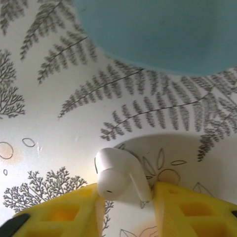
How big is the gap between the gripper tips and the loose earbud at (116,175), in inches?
0.7 in
